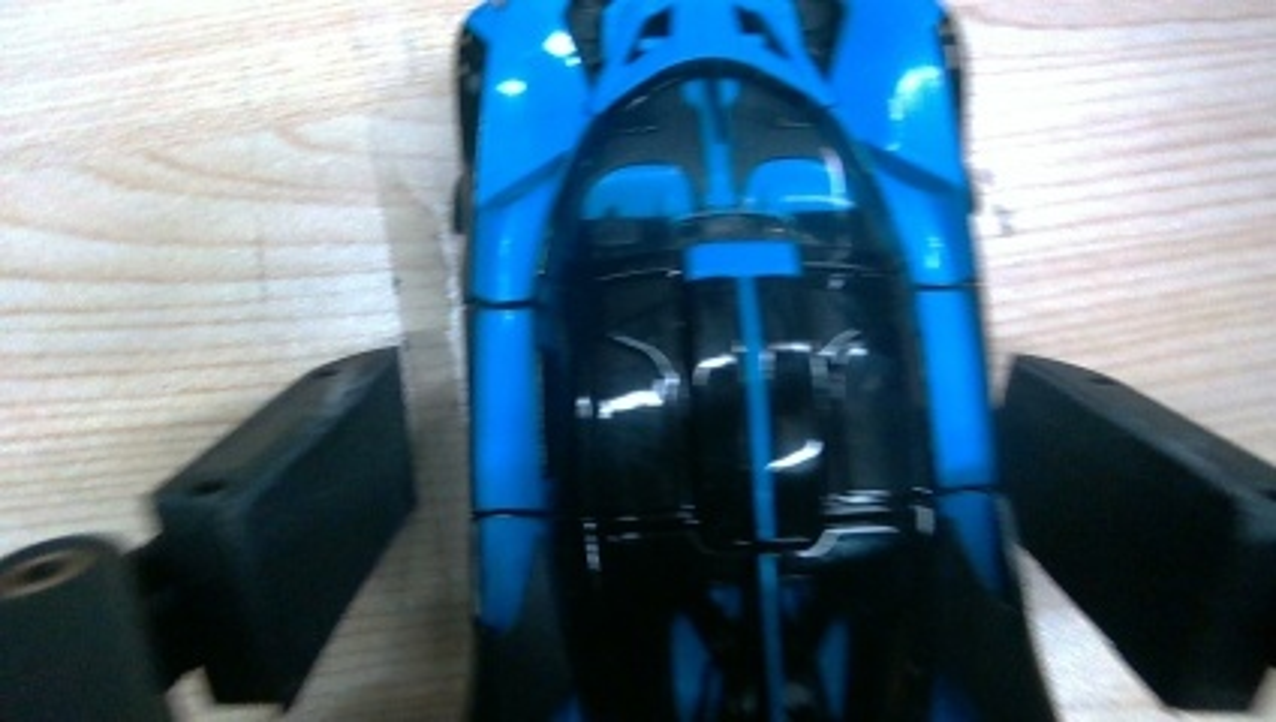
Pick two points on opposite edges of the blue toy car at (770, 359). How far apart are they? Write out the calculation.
True size ≈ 5.6 cm
Edge pixels: (472, 368), (983, 353)
Size in the image = √((983 − 472)² + (368 − 353)²) = 511 px
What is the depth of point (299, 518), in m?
0.065
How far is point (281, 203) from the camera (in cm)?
10.7
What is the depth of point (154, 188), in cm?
10.7
